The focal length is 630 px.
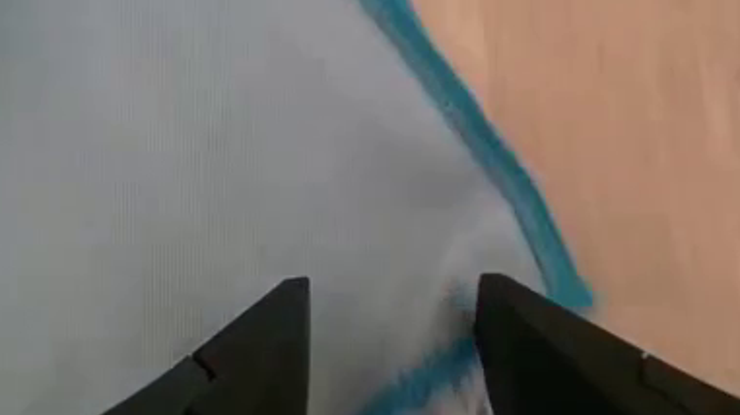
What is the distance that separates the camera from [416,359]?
4.66 inches

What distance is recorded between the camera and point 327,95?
5.02 inches

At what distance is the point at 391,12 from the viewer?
0.438 ft

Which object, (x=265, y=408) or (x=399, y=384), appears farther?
(x=399, y=384)

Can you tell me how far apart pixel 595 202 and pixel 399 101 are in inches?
1.77

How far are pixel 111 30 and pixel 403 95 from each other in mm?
61

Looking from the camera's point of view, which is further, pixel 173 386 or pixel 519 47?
pixel 519 47

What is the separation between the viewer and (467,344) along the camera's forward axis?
120mm

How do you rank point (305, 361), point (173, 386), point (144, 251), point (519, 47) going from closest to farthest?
point (173, 386)
point (305, 361)
point (144, 251)
point (519, 47)

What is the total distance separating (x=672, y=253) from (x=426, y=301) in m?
0.052

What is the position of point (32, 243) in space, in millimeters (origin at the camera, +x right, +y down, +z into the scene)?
(-63, 7, 113)

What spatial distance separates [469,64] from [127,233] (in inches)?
3.04

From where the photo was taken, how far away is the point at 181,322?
11.4cm

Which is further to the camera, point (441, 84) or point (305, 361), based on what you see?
point (441, 84)

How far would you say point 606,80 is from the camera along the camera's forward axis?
0.451 feet

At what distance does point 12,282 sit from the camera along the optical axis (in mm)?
111

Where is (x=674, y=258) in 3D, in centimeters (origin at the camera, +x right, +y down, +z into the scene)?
(6.1, 1.0, 13.1)

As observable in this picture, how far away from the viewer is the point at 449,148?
0.129 meters

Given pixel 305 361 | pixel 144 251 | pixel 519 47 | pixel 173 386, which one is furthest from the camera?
pixel 519 47

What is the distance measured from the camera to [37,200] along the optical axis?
0.376ft

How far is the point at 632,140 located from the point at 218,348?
99 mm

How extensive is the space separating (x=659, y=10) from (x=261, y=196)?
9.8 cm

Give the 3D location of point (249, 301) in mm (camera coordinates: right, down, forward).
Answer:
(-23, 17, 116)
